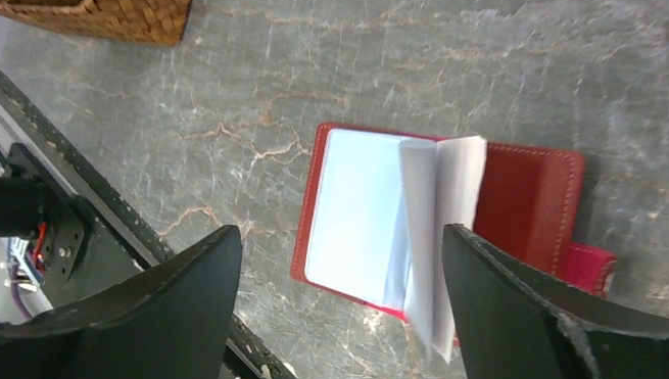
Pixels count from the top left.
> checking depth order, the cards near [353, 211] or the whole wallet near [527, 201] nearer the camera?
The whole wallet.
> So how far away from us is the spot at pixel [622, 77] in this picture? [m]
Somewhere near 0.198 meters.
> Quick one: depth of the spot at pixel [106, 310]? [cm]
The camera is 7.8 centimeters from the spot at pixel [106, 310].
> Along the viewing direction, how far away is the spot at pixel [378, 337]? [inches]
It's about 10.2 inches away.
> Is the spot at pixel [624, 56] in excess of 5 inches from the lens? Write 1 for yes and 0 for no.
1
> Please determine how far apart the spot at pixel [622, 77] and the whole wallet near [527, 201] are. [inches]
My estimate is 2.8 inches.
